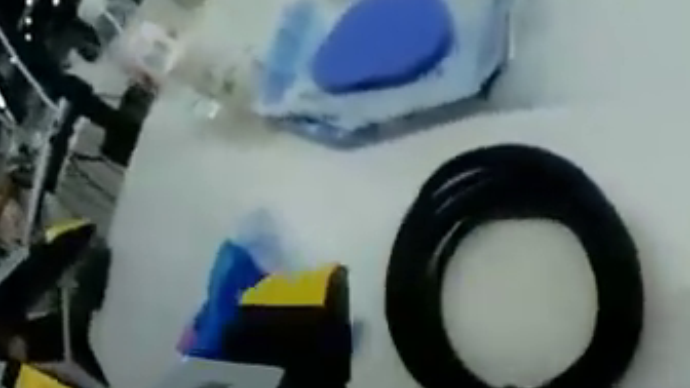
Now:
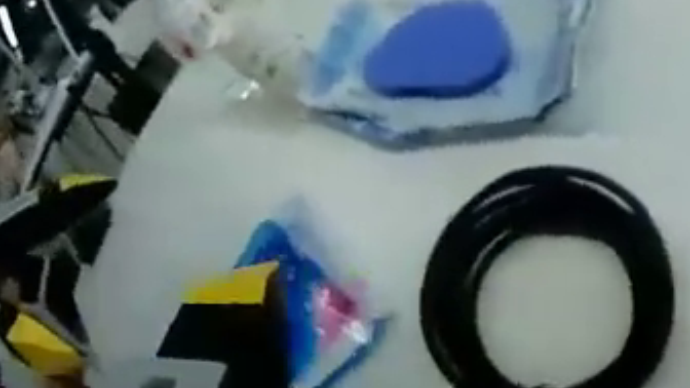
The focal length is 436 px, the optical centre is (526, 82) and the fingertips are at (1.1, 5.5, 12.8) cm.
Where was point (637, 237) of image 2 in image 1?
[593, 216]
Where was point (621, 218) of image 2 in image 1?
[575, 197]
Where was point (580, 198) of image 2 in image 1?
[532, 178]
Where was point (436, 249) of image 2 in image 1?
[394, 245]
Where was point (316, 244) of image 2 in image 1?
[278, 257]
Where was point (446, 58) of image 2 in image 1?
[390, 45]
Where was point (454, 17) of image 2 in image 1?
[395, 1]
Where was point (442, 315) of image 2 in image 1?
[407, 312]
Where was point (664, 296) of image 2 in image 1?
[630, 278]
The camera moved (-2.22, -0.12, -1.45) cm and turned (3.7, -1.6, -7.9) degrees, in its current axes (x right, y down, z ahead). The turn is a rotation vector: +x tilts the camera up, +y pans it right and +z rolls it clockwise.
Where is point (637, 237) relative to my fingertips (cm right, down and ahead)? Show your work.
Match in image 1: (593, 216)
Lens distortion: too large to triangulate
Depth by eye ≈ 15.2 cm
Right of the camera ≈ 4.2 cm
Down from the camera ≈ 5.8 cm
From the fingertips = (right, down, depth) - fingertips = (4.2, 5.8, 15.2) - (1.1, 5.5, 12.8) = (3.1, 0.3, 2.4) cm
Is that point where the fingertips would close? no
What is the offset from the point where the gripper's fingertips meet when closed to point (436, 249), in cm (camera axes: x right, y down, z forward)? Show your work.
Match in image 1: (394, 245)
Lens distortion: too large to triangulate
Depth by eye ≈ 18.5 cm
Right of the camera ≈ -4.1 cm
Down from the camera ≈ 7.6 cm
From the fingertips = (right, down, depth) - fingertips = (-4.1, 7.6, 18.5) - (1.1, 5.5, 12.8) = (-5.2, 2.1, 5.7) cm
Is that point where the fingertips would close? no
